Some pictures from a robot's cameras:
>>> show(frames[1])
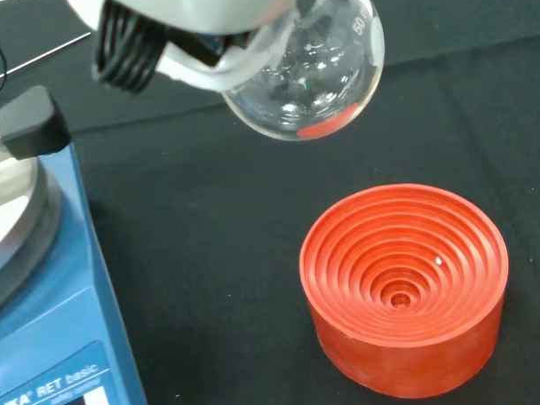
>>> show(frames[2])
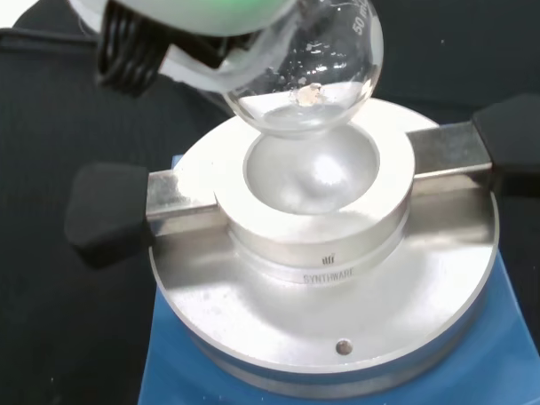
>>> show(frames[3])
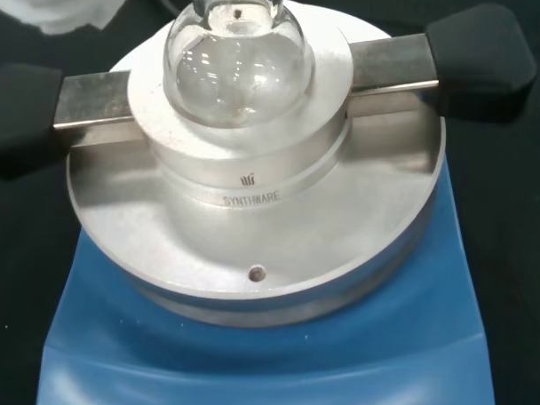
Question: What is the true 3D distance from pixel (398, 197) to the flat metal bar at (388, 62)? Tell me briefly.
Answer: Around 4.6 centimetres, point to point.

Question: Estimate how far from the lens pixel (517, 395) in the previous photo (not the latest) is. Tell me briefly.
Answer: Somewhere near 20.1 centimetres.

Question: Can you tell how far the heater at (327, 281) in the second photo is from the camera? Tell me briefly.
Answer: Roughly 20.2 centimetres from the viewpoint.

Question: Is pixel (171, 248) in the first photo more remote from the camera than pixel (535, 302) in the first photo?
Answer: Yes.

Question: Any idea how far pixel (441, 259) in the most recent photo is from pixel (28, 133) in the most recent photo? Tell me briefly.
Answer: It comes to 15.6 centimetres.

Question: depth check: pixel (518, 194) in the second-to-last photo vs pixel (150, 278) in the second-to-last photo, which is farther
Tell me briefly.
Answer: Pixel (150, 278) in the second-to-last photo lies farther out.

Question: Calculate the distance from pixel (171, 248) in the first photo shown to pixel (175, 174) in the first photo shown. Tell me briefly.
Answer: That's roughly 7.3 centimetres.

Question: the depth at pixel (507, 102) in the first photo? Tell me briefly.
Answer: Maybe 39.3 centimetres.

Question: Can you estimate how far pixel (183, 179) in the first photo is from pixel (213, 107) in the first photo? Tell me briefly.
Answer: I get 8.6 centimetres.

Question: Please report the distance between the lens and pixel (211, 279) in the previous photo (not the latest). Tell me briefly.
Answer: About 21.2 centimetres.

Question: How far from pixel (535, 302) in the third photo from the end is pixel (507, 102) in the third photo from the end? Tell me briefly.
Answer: 16.8 centimetres

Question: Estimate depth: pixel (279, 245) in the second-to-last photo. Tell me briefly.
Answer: 19.1 centimetres or so.

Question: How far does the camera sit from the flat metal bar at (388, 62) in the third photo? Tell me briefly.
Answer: I'd say 18.6 centimetres.

